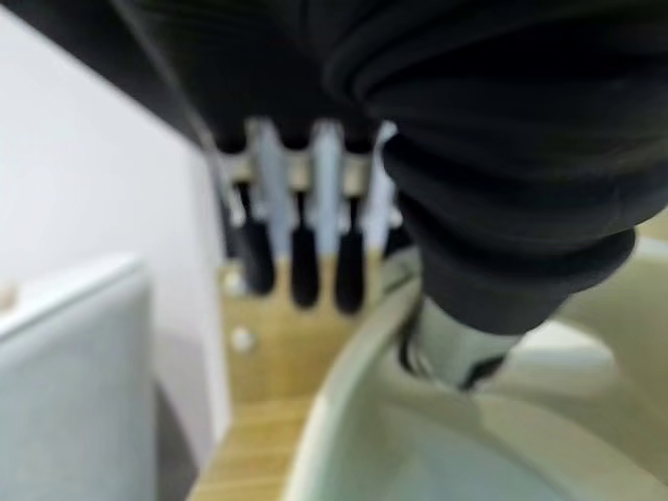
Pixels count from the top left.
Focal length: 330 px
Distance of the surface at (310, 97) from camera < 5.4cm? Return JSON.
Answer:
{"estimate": false}
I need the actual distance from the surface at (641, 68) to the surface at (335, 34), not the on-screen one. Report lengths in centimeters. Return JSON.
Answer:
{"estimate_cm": 5.9}
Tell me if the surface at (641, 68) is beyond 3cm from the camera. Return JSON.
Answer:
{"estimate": true}
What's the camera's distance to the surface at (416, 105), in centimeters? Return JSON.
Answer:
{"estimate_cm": 7.4}
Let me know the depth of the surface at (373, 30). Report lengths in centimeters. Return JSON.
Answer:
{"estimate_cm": 5.8}
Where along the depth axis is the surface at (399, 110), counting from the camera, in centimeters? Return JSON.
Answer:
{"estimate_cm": 7.1}
